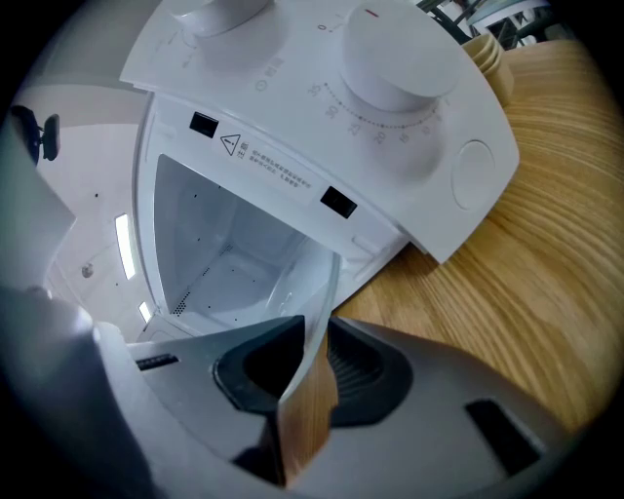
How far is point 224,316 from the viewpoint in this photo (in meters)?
0.263

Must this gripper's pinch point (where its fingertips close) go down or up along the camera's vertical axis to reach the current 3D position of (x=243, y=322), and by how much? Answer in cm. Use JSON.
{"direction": "down", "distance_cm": 11.1}

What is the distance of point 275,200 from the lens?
0.294ft

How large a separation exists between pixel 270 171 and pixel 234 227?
13.44 inches

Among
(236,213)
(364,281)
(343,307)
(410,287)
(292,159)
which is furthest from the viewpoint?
(236,213)

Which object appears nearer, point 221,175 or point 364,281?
point 221,175

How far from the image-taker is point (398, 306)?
0.107 m

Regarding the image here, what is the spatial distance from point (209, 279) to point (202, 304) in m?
0.066

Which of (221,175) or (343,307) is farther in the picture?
(343,307)

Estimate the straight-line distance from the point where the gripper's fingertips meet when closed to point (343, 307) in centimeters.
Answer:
7.6

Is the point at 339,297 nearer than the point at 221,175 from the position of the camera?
No

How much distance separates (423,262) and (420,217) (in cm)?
6.5

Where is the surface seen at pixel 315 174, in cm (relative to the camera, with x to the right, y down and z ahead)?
(-0.1, -4.2, 8.1)

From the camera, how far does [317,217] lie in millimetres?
96

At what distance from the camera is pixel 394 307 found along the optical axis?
110mm

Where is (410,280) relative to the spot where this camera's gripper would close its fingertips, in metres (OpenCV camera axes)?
(0.085, -0.025, 0.002)

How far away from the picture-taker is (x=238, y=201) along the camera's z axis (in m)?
0.321

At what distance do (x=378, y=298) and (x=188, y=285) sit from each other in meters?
0.333

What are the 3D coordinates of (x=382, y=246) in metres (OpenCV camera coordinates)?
(0.050, 0.000, 0.106)

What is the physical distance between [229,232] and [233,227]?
1.7 cm

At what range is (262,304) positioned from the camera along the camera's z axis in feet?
1.077

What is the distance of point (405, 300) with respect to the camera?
0.104m

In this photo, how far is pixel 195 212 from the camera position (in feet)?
0.650

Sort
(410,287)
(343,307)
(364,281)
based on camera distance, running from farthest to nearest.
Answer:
(343,307) > (364,281) > (410,287)

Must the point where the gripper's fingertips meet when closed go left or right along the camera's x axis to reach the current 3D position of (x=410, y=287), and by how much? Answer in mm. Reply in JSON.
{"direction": "right", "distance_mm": 83}

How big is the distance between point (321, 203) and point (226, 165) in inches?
2.55

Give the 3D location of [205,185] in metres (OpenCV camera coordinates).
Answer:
(-0.170, -0.092, 0.183)
